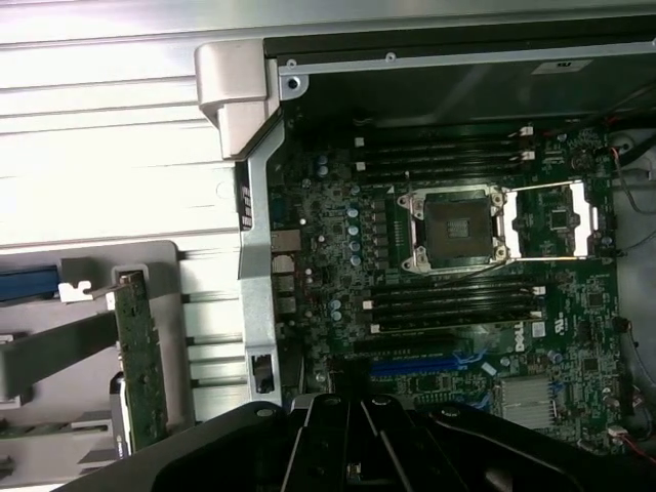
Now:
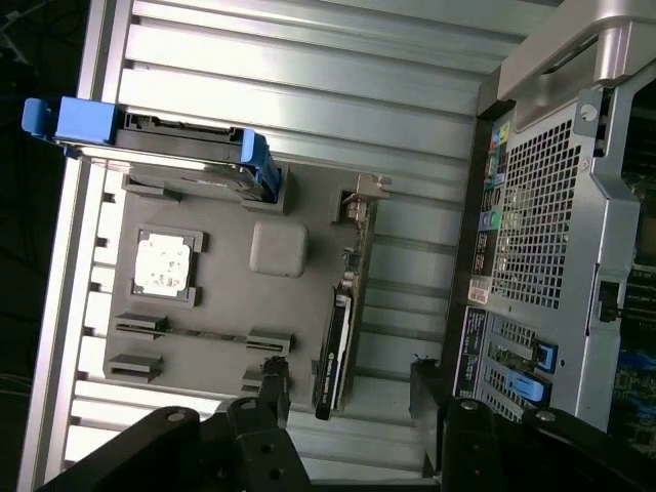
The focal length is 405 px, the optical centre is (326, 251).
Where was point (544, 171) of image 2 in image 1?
hidden
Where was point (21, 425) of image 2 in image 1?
out of view
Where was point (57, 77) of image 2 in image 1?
out of view
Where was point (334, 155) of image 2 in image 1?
[127, 229]
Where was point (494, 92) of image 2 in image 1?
hidden
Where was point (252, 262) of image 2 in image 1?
out of view
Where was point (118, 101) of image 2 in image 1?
out of view
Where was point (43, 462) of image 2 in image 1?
out of view
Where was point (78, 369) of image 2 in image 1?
out of view
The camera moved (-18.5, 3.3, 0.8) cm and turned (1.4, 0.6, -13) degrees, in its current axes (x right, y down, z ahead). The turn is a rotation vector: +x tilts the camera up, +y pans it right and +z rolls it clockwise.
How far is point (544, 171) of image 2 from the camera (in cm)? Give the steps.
In image 1: hidden, so can't triangulate
Estimated depth ≈ 25.5 cm
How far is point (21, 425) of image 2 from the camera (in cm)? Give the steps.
In image 1: out of view, so can't triangulate
Estimated depth ≈ 122.6 cm
